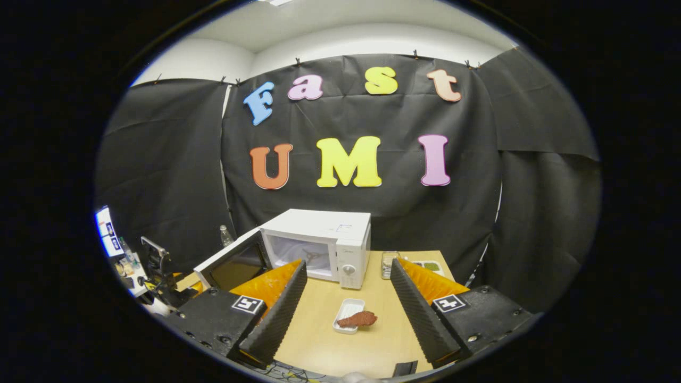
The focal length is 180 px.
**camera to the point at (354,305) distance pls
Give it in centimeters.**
46.7cm.

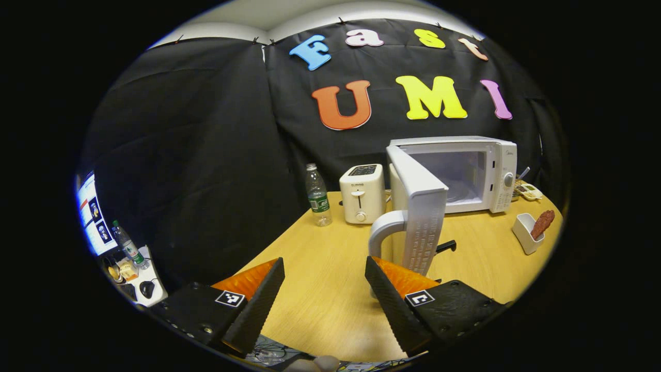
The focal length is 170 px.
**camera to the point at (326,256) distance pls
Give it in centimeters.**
36.1cm.

